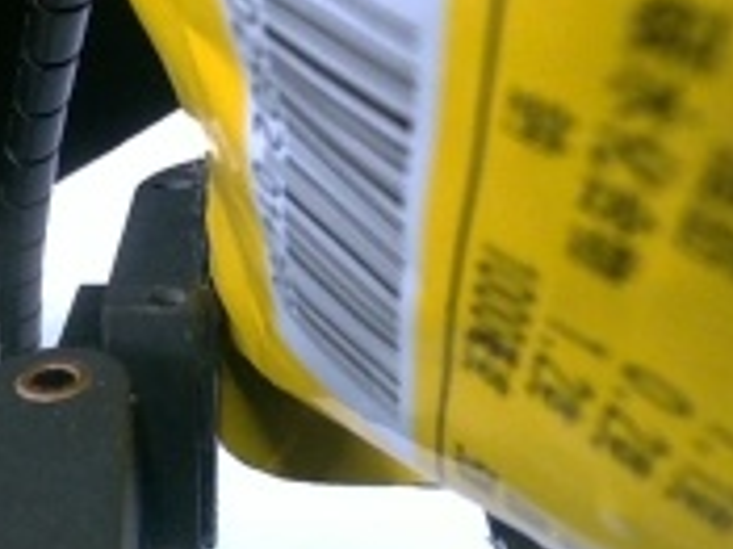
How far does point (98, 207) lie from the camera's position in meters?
0.372

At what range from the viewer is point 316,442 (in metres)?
0.104

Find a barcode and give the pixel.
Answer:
(332, 157)

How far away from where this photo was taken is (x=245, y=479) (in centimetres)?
26.0

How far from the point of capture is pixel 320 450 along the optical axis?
0.345 feet
